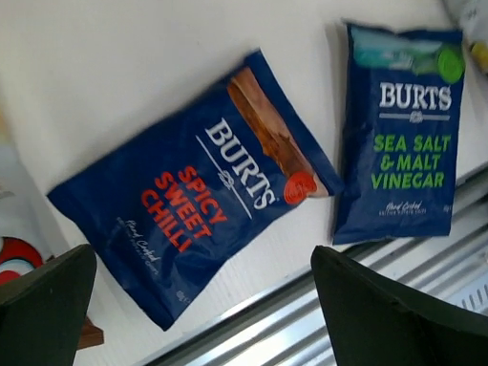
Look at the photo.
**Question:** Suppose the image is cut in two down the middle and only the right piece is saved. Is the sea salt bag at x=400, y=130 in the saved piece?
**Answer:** Yes

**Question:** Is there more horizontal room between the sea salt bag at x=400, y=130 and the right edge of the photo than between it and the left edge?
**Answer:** No

